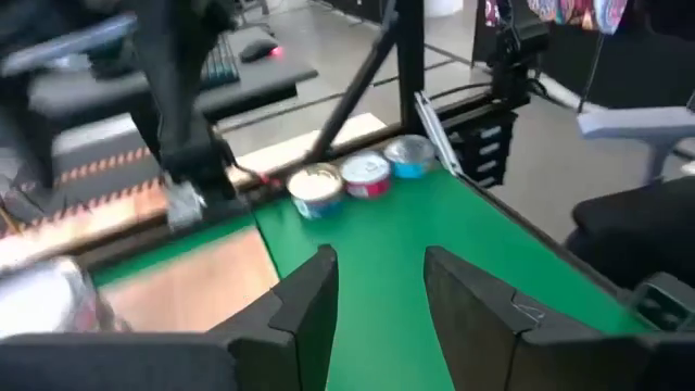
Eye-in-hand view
Operator: Width across the red-labelled tin at (365, 168), please.
Robot: 8cm.
Operator: What is the depth value of the red-labelled tin at (365, 168)?
Robot: 57cm.
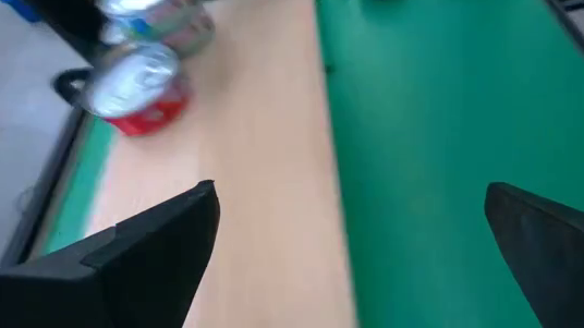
Operator: What is the depth value of the red-labelled tin at (135, 93)?
Robot: 29cm.
